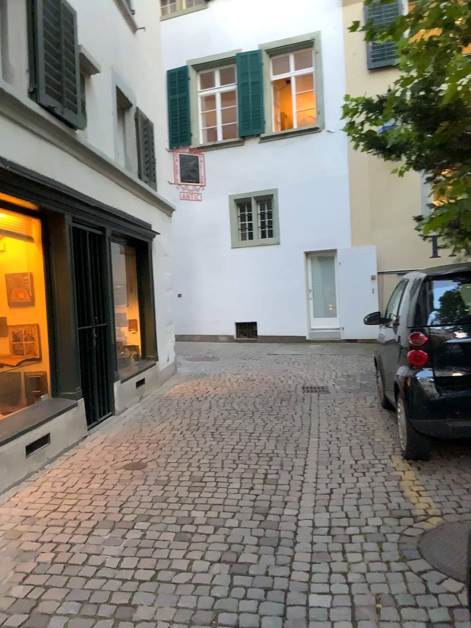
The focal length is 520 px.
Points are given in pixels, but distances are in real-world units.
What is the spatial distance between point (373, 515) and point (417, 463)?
1.02 m

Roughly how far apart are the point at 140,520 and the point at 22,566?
0.73 meters

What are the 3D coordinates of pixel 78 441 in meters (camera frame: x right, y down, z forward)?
(-1.44, 1.24, 4.85)

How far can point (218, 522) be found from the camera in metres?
3.16

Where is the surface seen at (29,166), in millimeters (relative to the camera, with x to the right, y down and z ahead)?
(-1614, -1104, 4129)

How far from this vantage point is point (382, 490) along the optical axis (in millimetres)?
3547

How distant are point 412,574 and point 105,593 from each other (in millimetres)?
1454

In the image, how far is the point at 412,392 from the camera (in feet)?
12.9

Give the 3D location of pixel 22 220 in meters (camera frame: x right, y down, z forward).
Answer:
(-1.82, -0.74, 4.50)

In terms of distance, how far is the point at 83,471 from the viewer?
13.3 feet

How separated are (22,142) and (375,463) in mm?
3789

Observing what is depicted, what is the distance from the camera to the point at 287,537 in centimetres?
296

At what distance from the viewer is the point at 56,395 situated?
4930 millimetres

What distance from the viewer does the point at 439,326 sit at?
12.8 feet

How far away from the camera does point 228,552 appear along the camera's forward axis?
2.81 metres

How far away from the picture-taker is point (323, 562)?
106 inches
